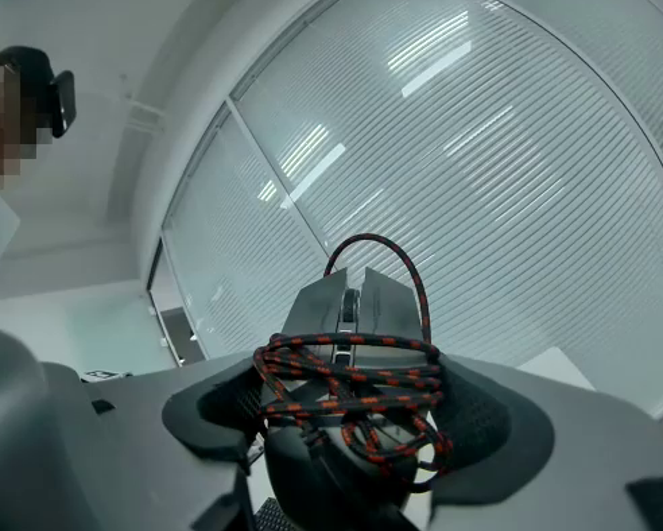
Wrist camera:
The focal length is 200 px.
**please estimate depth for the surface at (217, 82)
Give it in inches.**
36.5 inches

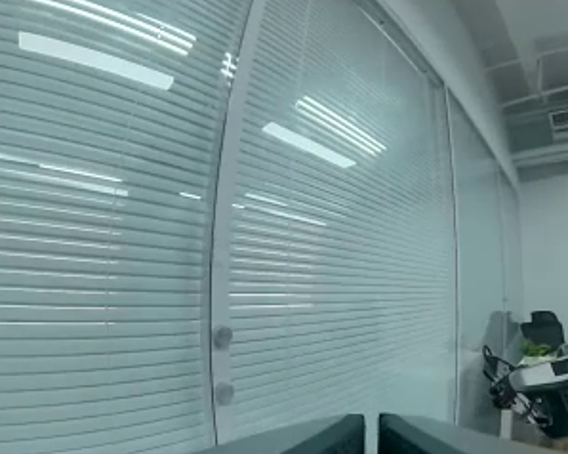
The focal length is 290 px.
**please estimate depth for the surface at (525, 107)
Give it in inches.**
99.8 inches

